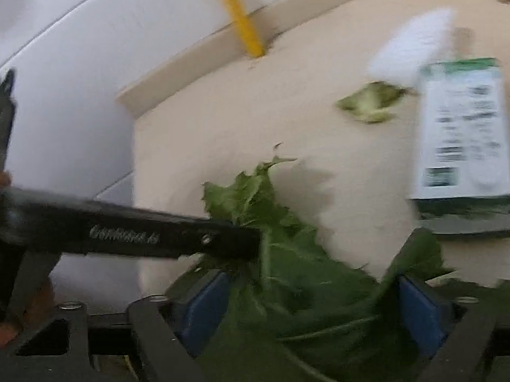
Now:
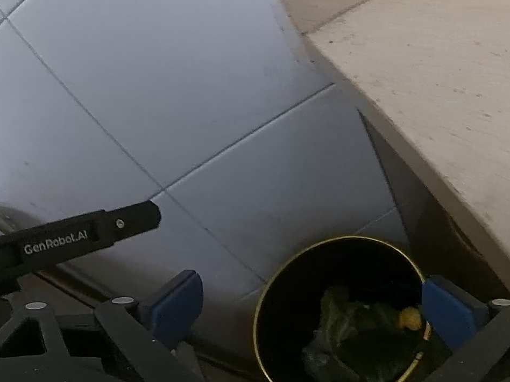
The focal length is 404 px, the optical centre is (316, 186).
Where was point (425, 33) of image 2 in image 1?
[184, 121]
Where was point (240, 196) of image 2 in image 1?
hidden
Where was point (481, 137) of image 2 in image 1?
[165, 194]
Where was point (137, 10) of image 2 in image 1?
[34, 105]
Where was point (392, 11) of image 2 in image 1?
[181, 102]
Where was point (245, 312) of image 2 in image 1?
hidden
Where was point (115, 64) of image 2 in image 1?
[24, 138]
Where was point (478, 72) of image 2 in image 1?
[189, 150]
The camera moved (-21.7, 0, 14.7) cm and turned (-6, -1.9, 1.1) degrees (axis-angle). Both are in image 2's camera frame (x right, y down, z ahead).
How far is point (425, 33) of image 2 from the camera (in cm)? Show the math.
Same point in image 1: (184, 121)
Lens distortion: too large to triangulate
Depth by eye ≈ 28.0 cm
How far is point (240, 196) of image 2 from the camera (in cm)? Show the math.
Same point in image 1: hidden, so can't triangulate
Depth by eye ≈ 45.7 cm
